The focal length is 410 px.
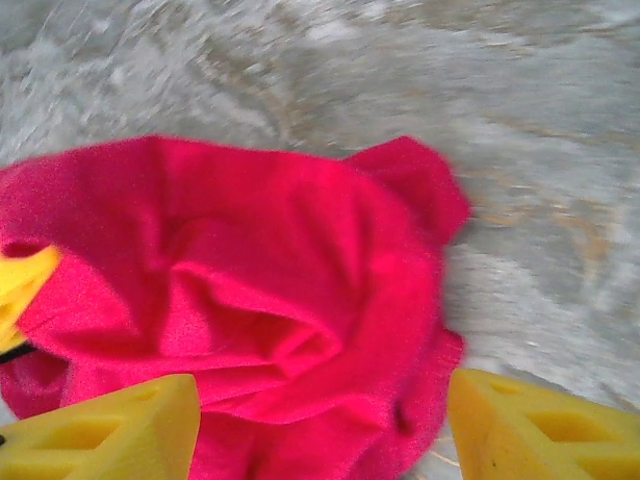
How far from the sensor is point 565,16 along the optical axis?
0.207 m

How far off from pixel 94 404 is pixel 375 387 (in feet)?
0.398

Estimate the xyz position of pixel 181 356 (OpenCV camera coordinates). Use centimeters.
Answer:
(-6.0, 5.0, 17.5)

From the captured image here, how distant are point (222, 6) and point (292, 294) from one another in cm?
26.4

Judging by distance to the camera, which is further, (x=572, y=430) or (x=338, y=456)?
(x=338, y=456)

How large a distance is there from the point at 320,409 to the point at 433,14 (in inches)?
9.01

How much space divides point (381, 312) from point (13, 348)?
16.3 centimetres

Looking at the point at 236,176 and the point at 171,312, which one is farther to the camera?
the point at 236,176

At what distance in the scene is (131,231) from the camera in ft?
0.545

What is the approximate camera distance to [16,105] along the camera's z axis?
0.447 m

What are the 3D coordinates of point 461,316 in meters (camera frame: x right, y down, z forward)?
(0.074, 0.040, 0.212)

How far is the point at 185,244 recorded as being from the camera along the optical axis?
17.2 cm

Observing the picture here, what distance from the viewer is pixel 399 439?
0.190m

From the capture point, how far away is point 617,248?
0.185 m

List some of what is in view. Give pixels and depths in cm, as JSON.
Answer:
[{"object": "bunched t-shirt", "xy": [265, 300], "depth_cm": 16.9}]

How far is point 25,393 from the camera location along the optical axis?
11.29 inches

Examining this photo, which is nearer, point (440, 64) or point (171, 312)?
point (171, 312)

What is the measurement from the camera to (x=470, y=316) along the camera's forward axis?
210mm
